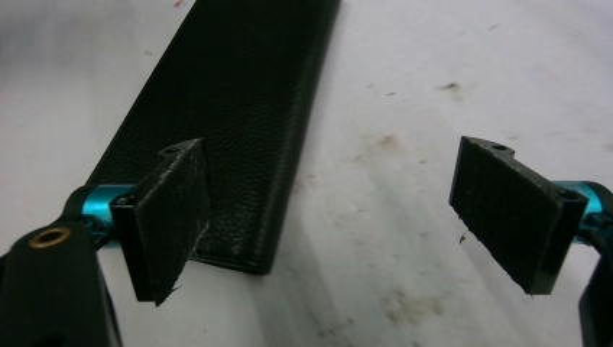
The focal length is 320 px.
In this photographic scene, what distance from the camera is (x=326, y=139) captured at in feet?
0.534

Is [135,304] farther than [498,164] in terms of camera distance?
Yes

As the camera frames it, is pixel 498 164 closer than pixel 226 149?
Yes

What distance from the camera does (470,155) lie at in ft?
0.309

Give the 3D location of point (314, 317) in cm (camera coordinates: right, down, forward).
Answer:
(0.3, 5.6, 12.2)

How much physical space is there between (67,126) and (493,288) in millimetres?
240

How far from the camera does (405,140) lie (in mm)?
157

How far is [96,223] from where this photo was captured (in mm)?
74

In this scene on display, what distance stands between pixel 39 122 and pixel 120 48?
0.237 feet

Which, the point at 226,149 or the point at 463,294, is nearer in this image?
the point at 463,294

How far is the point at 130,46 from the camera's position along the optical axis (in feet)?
0.729

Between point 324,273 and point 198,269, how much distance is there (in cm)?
5.5

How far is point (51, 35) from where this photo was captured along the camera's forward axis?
0.795 feet

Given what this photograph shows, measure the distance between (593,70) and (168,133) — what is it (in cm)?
22.2

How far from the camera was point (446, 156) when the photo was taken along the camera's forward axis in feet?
0.490

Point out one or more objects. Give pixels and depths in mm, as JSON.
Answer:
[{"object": "case", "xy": [232, 116], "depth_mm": 155}]

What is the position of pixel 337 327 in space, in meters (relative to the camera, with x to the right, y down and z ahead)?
(0.012, 0.059, 0.119)

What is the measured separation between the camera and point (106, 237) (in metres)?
0.073
